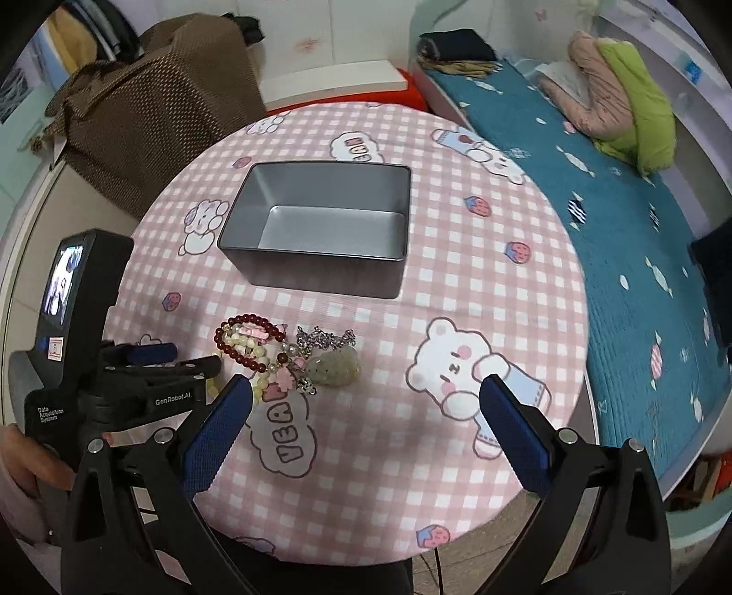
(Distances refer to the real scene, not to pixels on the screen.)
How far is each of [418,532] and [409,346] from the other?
16.3 cm

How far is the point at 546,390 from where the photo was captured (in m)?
0.206

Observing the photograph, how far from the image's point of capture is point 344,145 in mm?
321

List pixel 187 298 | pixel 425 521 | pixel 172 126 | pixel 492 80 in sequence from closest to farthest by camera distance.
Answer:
pixel 425 521 < pixel 187 298 < pixel 172 126 < pixel 492 80

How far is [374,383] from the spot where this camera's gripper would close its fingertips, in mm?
94

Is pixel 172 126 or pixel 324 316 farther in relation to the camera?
pixel 172 126

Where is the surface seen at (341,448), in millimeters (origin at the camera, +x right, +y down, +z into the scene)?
(-19, 118, 199)

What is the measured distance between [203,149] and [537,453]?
82.5cm

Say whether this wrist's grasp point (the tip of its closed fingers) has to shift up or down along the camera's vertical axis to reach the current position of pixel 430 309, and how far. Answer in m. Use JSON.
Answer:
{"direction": "up", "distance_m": 0.026}

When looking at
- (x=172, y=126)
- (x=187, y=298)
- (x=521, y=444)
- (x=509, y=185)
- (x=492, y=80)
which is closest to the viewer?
(x=521, y=444)

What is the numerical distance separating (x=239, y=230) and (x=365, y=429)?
0.635 ft

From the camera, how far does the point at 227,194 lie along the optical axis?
299 mm

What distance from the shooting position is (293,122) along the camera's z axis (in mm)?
346

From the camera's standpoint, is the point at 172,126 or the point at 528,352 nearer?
the point at 528,352

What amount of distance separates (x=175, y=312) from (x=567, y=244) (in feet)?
1.424

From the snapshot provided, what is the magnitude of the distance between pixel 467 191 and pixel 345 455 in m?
0.291

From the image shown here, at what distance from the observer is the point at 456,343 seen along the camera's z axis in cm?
22.7

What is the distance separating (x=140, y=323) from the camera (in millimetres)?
240

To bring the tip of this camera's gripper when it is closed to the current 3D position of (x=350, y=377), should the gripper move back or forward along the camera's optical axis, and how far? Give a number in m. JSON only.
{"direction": "forward", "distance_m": 0.091}

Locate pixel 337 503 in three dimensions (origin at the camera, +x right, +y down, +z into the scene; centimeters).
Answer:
(-2.2, 16.4, 18.1)

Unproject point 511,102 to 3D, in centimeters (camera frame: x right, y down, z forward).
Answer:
(59.3, -79.1, 82.7)

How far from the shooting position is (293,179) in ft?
0.794

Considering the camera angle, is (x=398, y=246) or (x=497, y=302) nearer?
(x=497, y=302)

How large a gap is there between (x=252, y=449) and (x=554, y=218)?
39.7 centimetres

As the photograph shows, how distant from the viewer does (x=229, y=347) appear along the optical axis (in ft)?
0.728

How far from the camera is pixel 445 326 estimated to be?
0.765ft

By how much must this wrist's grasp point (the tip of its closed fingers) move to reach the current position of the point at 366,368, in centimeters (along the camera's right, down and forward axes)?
(0.0, 2.0, 9.3)
